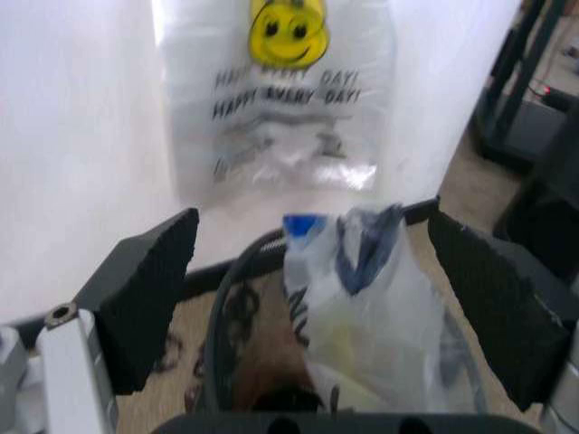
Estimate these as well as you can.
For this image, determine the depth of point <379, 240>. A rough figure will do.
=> 23 cm
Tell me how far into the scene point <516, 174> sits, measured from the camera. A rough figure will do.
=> 103 cm
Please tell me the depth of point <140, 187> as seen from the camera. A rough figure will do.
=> 41 cm
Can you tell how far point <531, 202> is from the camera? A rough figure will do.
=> 70 cm
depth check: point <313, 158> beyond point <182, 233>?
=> yep
